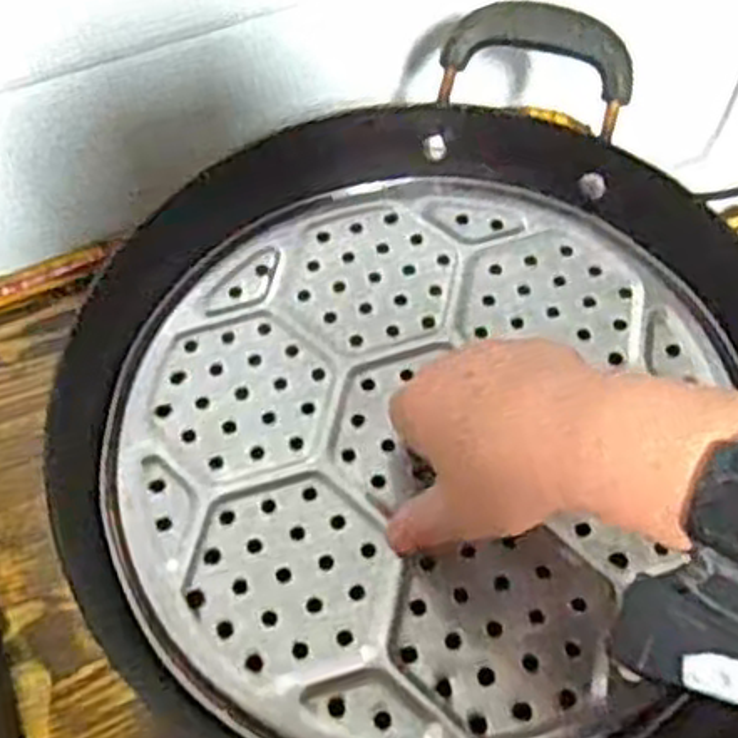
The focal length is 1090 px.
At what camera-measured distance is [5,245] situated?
68.2 centimetres

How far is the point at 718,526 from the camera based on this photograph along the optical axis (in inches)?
14.00

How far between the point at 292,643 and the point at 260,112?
1.066ft

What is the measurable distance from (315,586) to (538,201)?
0.242 m

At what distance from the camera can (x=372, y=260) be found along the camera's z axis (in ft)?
1.894

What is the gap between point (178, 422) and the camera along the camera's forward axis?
53.1 centimetres

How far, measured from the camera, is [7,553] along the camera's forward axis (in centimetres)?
62.4

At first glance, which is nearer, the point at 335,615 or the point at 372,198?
the point at 335,615

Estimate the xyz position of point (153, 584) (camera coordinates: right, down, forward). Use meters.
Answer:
(-0.095, 0.094, 0.491)

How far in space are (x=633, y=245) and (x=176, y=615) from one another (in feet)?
0.965

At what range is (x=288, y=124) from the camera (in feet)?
2.200

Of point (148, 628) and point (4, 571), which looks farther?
point (4, 571)

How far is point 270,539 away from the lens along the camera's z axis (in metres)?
0.502

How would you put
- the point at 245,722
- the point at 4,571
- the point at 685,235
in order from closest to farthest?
the point at 245,722 → the point at 685,235 → the point at 4,571

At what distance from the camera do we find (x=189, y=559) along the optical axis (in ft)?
1.627

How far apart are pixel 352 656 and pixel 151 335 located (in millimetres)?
192

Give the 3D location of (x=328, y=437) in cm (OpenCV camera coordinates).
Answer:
(-1.9, 3.2, 52.6)

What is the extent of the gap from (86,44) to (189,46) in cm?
6.0

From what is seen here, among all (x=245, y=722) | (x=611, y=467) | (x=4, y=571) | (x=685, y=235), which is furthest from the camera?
(x=4, y=571)

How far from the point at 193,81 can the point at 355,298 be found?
0.580 feet

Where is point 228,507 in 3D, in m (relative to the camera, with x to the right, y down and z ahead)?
(-0.065, 0.063, 0.509)

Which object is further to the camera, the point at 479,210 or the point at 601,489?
the point at 479,210

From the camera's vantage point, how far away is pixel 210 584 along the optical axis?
492 millimetres
